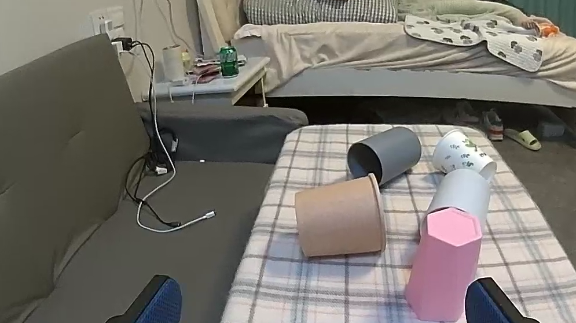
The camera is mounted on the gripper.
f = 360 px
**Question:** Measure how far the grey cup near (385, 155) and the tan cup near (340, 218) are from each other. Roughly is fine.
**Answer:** 163 millimetres

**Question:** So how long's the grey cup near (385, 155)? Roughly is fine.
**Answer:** 118 millimetres

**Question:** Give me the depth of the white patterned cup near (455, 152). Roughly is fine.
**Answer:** 493 millimetres

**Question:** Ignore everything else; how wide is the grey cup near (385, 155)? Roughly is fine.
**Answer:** 67 millimetres

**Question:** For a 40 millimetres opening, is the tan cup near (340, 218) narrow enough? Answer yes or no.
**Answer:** No

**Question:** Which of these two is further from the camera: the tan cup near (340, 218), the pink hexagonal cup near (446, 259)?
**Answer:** The tan cup

